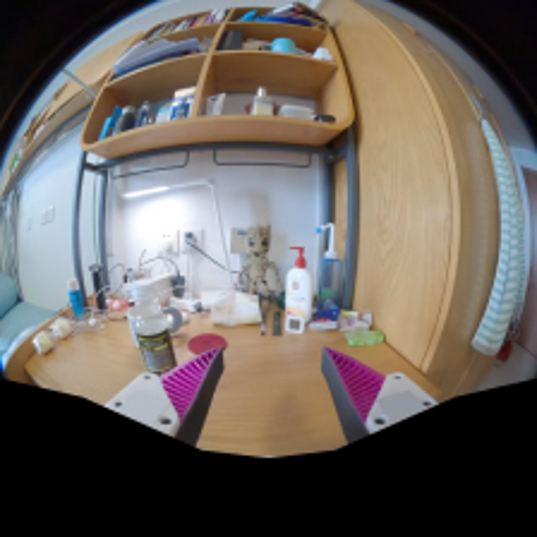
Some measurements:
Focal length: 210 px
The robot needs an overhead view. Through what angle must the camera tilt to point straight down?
about 78 degrees

